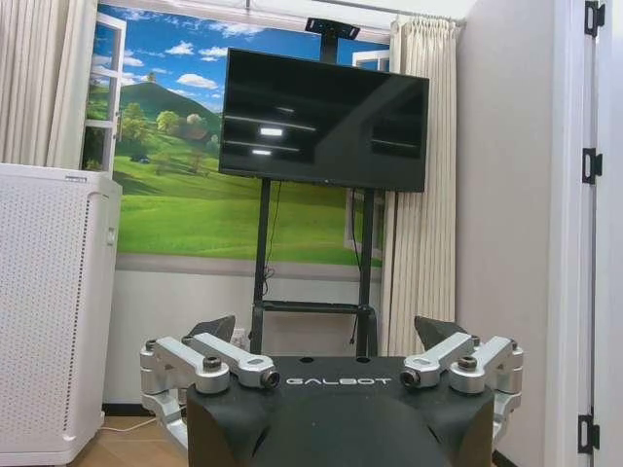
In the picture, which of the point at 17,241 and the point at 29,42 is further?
the point at 29,42

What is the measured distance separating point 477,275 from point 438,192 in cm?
44.8

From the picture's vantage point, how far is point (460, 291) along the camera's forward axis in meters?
1.88

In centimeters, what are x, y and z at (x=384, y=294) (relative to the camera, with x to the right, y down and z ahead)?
(37.9, 28.6, 185.9)

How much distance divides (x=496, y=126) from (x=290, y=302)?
1239 mm

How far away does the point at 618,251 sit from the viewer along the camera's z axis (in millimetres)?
1276

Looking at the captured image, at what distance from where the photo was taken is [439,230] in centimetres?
189.1

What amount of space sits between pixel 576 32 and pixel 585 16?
71mm

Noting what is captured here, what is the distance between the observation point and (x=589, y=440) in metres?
1.28

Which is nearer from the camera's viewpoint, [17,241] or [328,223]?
[17,241]

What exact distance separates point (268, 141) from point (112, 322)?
1.14m

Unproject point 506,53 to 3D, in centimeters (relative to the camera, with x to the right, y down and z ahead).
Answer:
(87.5, -79.9, 164.6)

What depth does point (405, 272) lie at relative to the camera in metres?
1.86

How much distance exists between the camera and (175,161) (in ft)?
6.16

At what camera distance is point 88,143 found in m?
1.82

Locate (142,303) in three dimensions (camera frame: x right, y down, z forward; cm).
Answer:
(-79.1, 32.6, 183.7)

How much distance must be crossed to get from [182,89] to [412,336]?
5.465 feet

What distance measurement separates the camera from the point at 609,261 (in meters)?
1.28

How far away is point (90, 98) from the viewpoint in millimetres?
1830

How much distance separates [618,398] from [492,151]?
41.21 inches
